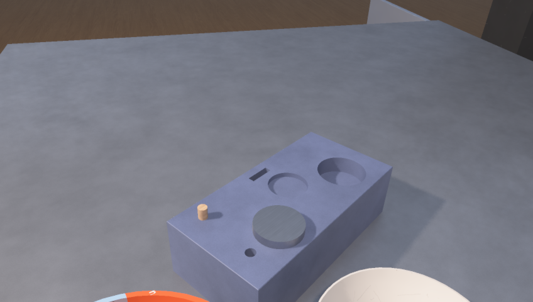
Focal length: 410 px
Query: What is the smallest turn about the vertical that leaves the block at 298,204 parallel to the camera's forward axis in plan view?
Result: Approximately 40 degrees
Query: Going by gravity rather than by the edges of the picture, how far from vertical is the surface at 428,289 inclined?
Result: Approximately 33 degrees
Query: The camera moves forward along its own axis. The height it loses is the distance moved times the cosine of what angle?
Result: Approximately 57 degrees
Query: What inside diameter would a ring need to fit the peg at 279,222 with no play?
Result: Approximately 2 inches
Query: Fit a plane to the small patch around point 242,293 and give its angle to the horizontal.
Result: Approximately 90 degrees
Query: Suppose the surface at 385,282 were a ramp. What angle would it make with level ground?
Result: Approximately 56 degrees
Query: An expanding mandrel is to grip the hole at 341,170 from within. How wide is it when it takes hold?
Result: Approximately 2 inches
